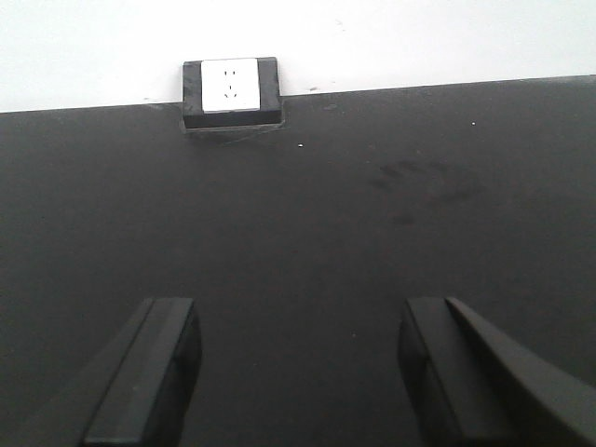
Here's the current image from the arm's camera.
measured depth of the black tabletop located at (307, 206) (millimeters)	557
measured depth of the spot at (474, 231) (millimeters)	514
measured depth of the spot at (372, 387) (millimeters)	380
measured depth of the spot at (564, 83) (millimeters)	766
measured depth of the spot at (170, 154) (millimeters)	648
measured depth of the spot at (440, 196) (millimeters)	563
